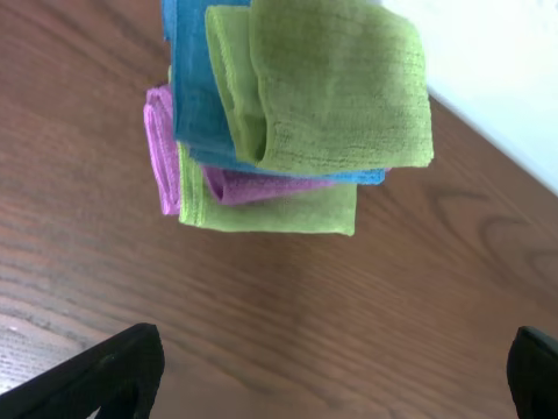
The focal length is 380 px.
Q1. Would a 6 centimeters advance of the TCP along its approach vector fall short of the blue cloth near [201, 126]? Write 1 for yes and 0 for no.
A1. 1

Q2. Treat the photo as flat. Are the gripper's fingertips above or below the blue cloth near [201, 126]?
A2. below

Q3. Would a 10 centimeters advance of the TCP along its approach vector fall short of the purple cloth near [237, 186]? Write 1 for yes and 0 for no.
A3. 1

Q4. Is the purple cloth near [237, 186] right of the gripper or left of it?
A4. left

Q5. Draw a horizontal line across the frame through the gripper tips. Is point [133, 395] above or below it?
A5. below

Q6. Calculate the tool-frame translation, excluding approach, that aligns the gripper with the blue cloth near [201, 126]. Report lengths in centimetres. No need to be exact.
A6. left by 8 centimeters; up by 2 centimeters

